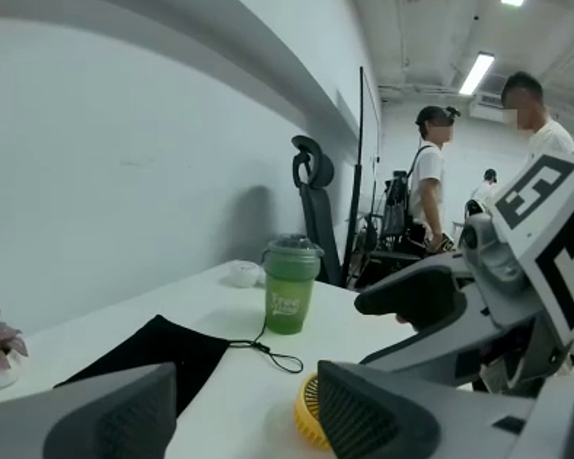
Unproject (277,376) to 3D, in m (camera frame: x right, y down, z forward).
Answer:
(-0.007, 0.185, 0.242)

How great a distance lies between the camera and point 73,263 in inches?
12.07

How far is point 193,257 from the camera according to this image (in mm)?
610

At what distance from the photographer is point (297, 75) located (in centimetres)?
84.5

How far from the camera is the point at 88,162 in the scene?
0.32m

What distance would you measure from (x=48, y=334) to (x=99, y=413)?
1.278 ft

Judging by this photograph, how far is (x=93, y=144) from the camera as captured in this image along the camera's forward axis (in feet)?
1.07

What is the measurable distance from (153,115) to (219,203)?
326 mm

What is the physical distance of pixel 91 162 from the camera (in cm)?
32.6

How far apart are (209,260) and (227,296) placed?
271mm

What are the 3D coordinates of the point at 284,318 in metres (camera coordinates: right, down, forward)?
(-0.001, 0.137, 0.323)

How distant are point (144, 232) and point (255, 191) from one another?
48.8 centimetres

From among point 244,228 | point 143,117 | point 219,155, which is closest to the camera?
point 143,117

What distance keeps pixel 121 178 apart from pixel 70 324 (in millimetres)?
314

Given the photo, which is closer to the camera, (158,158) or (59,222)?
(59,222)

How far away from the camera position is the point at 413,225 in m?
1.22

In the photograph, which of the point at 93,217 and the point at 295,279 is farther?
the point at 93,217

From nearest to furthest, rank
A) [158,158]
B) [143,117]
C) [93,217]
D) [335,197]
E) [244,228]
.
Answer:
[93,217], [143,117], [158,158], [244,228], [335,197]

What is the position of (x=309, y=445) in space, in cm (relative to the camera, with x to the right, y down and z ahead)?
(3.1, 20.3, 15.5)

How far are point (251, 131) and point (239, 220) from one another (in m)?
0.34

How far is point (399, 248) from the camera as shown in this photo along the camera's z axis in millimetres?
1226

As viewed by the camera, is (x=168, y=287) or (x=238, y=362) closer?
(x=238, y=362)

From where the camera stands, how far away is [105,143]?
13.70 inches
